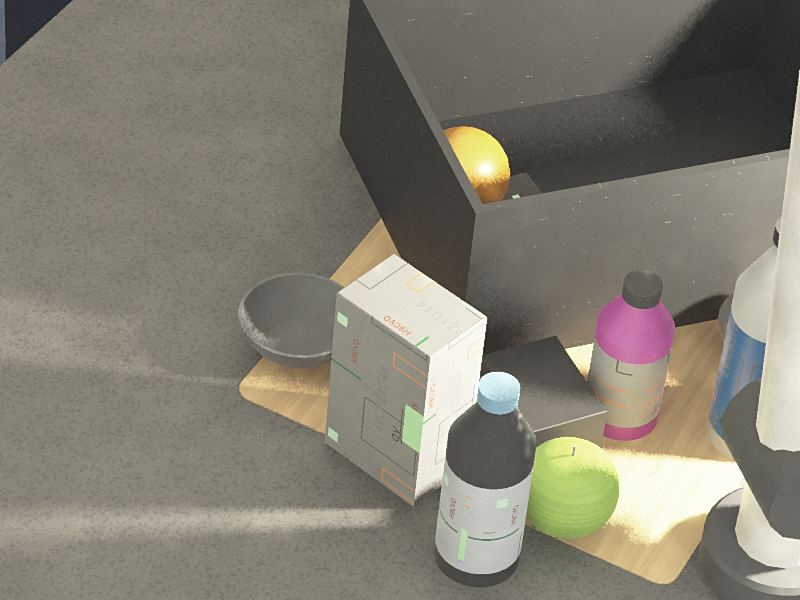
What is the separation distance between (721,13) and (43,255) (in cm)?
64.3

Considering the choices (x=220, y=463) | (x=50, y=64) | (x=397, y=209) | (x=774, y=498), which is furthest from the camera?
(x=50, y=64)

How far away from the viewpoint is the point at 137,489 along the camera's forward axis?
7.589 feet

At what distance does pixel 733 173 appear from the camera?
2.380 m

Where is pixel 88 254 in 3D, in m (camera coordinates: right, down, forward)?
(-0.257, -0.038, 2.498)

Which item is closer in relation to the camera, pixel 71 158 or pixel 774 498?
pixel 774 498

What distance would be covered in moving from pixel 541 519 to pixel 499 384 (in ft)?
0.502

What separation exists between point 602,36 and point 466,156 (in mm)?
241

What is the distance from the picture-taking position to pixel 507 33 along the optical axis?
2603 millimetres

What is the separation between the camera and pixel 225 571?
2260 mm

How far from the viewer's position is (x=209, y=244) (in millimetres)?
2518

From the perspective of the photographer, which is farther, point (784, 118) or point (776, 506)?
point (784, 118)

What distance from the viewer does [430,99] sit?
262.6cm

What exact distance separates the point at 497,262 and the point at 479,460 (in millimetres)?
232

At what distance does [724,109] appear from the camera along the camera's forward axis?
2.688 m

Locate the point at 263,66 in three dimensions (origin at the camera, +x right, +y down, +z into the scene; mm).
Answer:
(-121, -208, 2691)

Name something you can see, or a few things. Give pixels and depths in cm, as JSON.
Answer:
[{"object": "bowl", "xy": [291, 318], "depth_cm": 245.2}, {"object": "bottle", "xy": [485, 487], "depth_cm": 219.1}]

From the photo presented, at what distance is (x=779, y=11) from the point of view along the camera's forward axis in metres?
2.658
